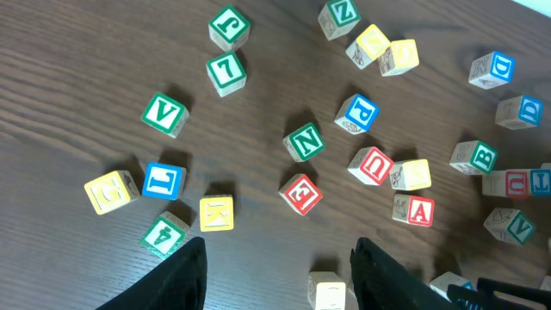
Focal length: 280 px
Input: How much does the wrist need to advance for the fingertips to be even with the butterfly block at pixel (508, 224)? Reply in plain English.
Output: The remaining forward travel before the fingers are even with the butterfly block at pixel (508, 224) is 7.0 in.
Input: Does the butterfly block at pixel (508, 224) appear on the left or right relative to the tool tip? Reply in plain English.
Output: With the gripper as reference, the butterfly block at pixel (508, 224) sits to the right.
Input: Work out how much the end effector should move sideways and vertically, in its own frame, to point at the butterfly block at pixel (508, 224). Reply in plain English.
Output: Aligning the claw with the butterfly block at pixel (508, 224) in gripper coordinates takes 10.4 in right and 5.4 in down.
